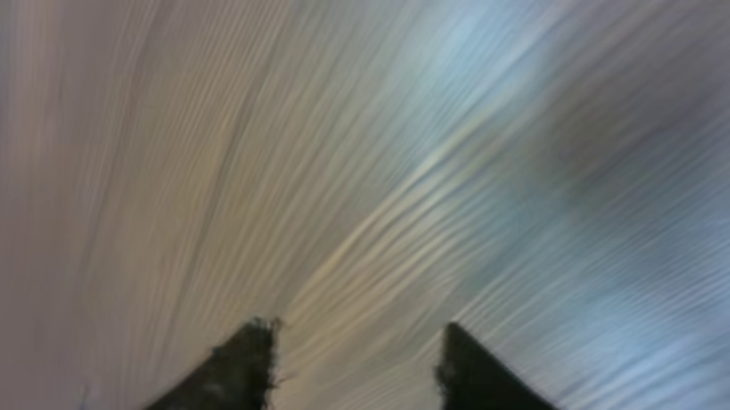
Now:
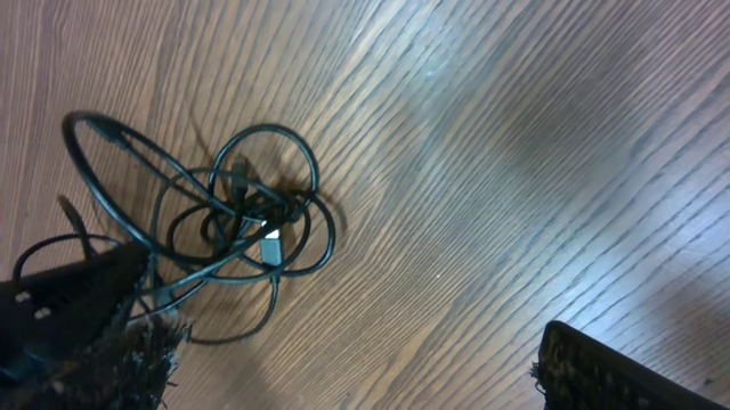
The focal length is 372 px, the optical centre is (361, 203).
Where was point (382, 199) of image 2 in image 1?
[452, 294]
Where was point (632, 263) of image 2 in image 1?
out of view
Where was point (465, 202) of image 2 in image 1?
[547, 315]
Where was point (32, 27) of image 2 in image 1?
[125, 73]
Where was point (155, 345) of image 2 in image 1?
on the gripper
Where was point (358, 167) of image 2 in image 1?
[430, 258]
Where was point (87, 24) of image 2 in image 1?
[173, 76]
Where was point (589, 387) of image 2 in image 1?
on the gripper
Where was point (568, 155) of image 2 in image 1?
[682, 292]
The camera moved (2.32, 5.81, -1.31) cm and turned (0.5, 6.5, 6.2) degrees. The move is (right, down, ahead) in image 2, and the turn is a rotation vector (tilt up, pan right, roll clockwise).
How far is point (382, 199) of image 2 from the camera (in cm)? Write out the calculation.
In image 1: (452, 294)
Lens distortion: small
Corrected for the turn = (452, 294) rotated by (-0.5, -6.5, -6.2) degrees = (418, 287)
Shift in y = 287 − 199 = 88 px
Pixels from centre = 287 − 203 = 84 px
Depth = (focal length × move down − pixels from centre × move ahead) / shift = (372 × 5.81 − 84 × (-1.31)) / 88 = (2161.32 − (-110.04)) / 88 = 2271.36 / 88 = 25.8 cm
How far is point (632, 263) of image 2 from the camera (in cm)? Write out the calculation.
In image 1: out of view, so can't triangulate
Estimated depth ≈ 22.5 cm
